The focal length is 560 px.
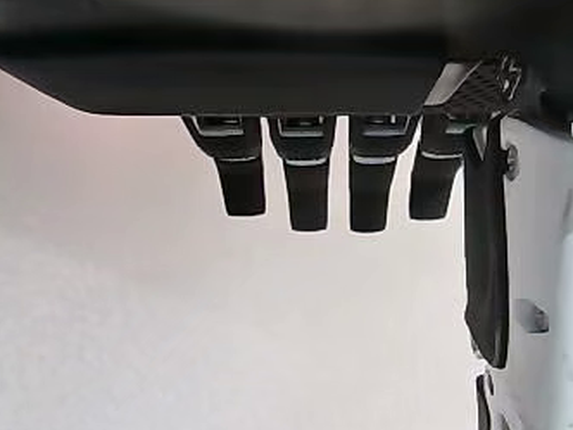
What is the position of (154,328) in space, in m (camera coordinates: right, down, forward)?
(-0.168, 0.148, 0.732)

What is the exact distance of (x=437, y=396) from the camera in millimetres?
872

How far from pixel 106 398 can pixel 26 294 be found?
158mm

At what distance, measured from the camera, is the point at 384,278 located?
0.98 metres

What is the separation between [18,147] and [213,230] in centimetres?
28.2

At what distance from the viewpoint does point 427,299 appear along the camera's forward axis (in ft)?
3.26

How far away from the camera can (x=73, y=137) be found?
0.87 metres

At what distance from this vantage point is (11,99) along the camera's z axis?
86.1cm

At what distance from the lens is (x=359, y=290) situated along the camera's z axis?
931 mm

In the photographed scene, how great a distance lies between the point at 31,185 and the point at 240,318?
0.33 meters

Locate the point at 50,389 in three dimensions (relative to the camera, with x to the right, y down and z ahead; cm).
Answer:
(-25.9, 19.4, 63.5)

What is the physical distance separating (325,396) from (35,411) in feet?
1.20

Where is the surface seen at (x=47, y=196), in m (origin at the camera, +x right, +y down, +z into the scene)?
(-0.315, -0.023, 0.789)

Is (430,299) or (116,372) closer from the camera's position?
(116,372)

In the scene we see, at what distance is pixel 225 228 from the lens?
0.88 m

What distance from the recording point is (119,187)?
33.25 inches

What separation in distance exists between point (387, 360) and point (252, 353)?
0.764 feet

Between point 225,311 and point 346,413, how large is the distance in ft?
0.74

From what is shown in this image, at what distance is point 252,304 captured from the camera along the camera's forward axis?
819 mm
